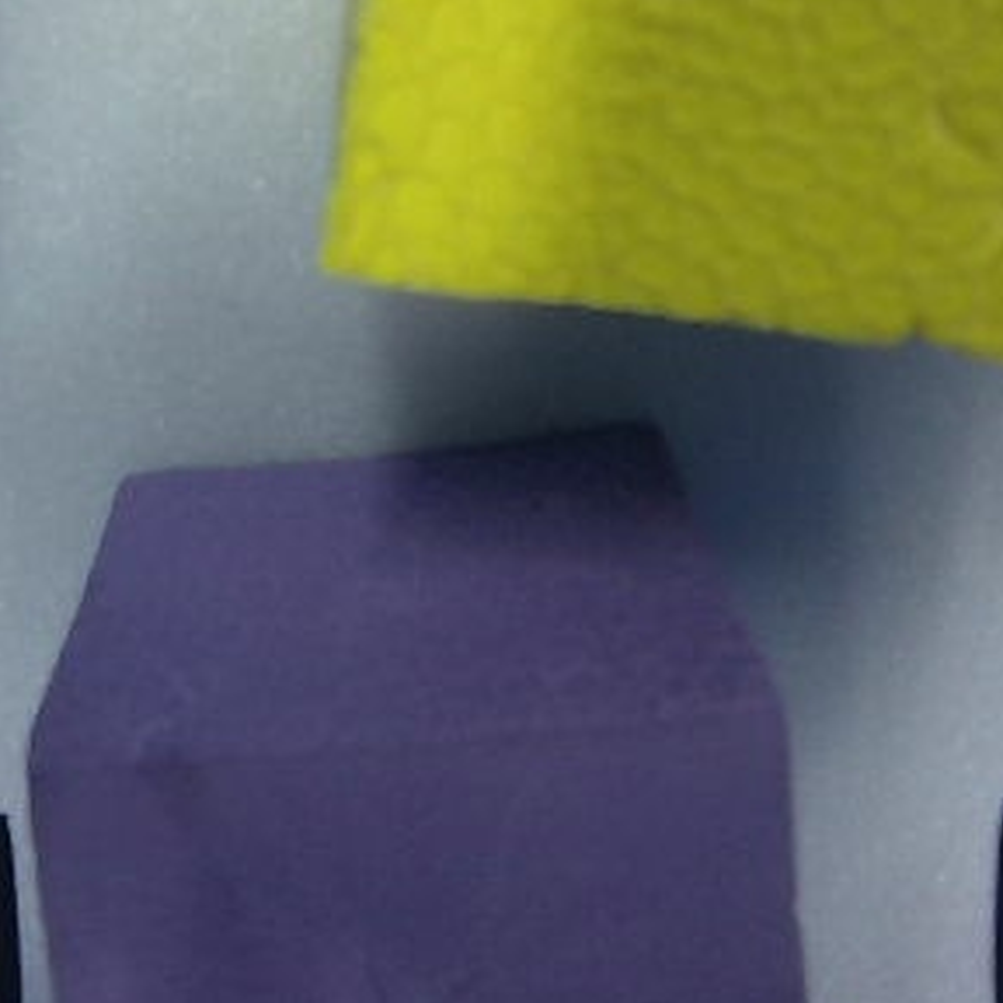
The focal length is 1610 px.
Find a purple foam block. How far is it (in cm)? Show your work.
Position in the image: (412, 792)
Edge pixels: (34, 814), (788, 762)
Size in pixels = sqrt((788 - 34)**2 + (814 - 762)**2) = 756 px
Actual size ~ 5.9 cm
Distance = focal length * actual size / size in pixels = 1610 * 5.9 / 756 = 12.6 cm
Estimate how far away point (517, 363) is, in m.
0.175
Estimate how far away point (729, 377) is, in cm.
17.5
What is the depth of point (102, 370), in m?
0.173
